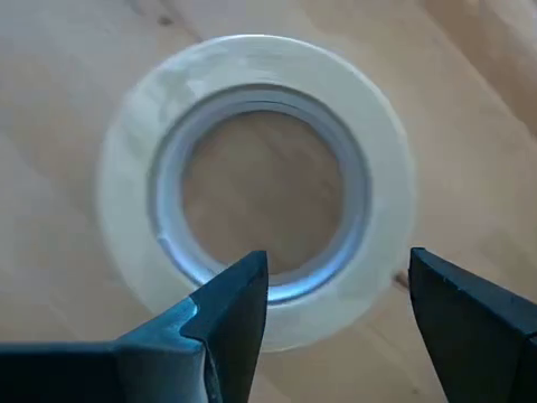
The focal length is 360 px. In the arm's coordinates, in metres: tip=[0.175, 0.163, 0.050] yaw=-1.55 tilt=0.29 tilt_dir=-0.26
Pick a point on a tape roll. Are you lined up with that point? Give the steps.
Tape roll: pixel (253, 202)
Going straight down, the gripper lands at: (318, 231)
Error right in the image ≈ -0.031 m
Error up in the image ≈ 0.015 m
Image right, in the arm's axes = (cos(yaw), sin(yaw)) = (cos(-1.55), sin(-1.55)) = (0.021, -1.000)
Image up, in the arm's axes = (-sin(yaw), cos(yaw)) = (1.000, 0.021)
Move = error right × image right + error up × image up = -0.031 × (0.021, -1.000) + 0.015 × (1.000, 0.021) = (0.014, 0.031) m
Target = tip + move = (0.175, 0.163) + (0.014, 0.031) = (0.189, 0.194) m
Distance to move = √(0.014² + 0.031²) = 0.034 m
Lined up (within 0.02 m)? 0.034 ≥ 0.02, so no
